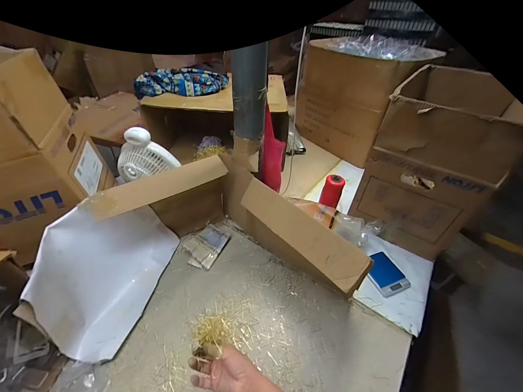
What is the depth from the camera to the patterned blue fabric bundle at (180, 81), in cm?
104.6
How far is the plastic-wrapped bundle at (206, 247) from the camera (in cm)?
77.5
